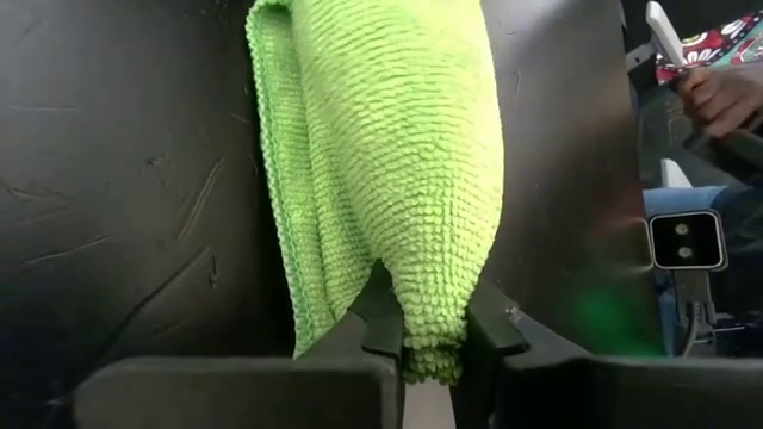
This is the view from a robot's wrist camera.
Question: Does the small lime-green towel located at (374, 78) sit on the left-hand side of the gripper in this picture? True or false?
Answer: true

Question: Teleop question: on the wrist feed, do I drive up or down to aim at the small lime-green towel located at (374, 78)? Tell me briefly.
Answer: Should be up.

